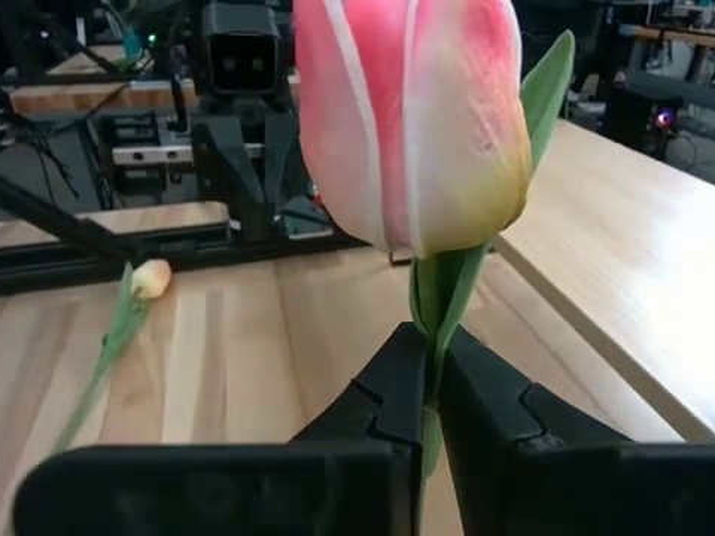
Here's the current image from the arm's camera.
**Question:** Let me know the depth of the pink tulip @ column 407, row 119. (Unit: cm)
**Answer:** around 8.1 cm

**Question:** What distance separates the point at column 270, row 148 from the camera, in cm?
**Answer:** around 30.7 cm

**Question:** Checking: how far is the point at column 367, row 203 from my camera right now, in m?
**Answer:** around 0.089 m

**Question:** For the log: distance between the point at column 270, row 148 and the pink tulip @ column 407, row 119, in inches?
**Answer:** around 9.4 in

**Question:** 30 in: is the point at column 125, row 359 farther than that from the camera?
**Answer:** no

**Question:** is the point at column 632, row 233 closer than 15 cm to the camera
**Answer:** no

